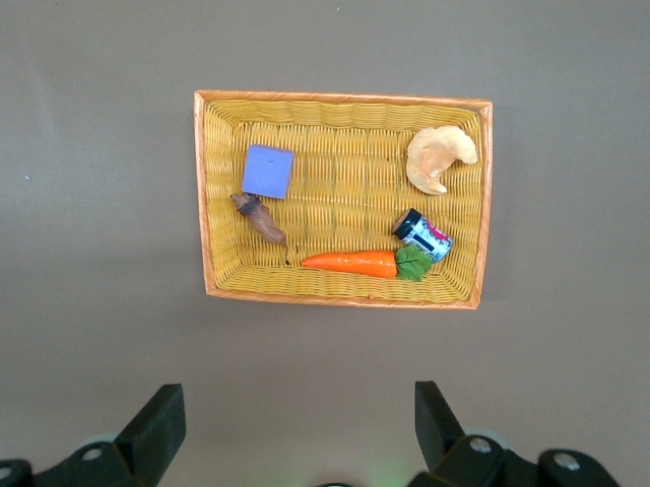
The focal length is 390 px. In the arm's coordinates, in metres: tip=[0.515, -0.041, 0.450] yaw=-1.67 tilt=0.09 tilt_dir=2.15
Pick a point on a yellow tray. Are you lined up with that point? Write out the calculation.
Yellow tray: at (200, 194)
Going straight down, the gripper lands at: (337, 234)
Offset right in the picture ≈ -0.181 m
Offset up in the picture ≈ 0.065 m
Picture right, in the arm's axes = (cos(yaw), sin(yaw)) = (cos(-1.67), sin(-1.67)) = (-0.099, -0.995)
Picture up, in the arm's axes = (-sin(yaw), cos(yaw)) = (0.995, -0.099)
Move = offset right · picture right + offset up · picture up = -0.181 · (-0.099, -0.995) + 0.065 · (0.995, -0.099) = (0.083, 0.174) m
Target = tip + move = (0.515, -0.041) + (0.083, 0.174) = (0.598, 0.133) m
Length of the move = √(0.083² + 0.174²) = 0.193 m
Lined up (within 0.02 m)? 0.193 ≥ 0.02, so no
